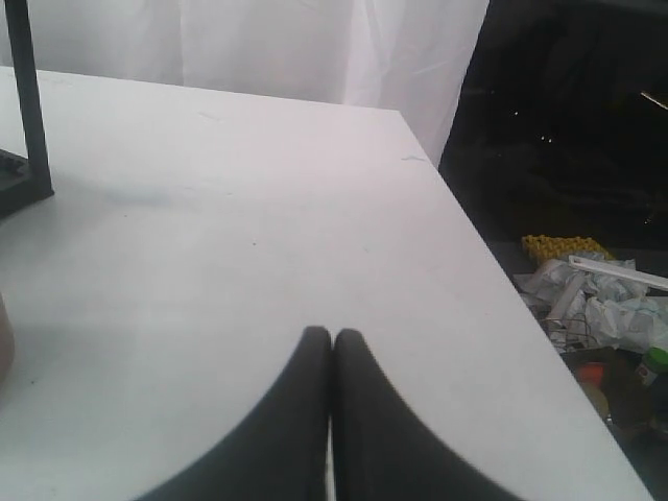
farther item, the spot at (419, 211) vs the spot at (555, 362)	spot at (419, 211)
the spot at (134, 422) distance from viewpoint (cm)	29.9
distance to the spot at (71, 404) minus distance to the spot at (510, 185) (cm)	-184.8
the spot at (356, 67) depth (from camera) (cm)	79.4
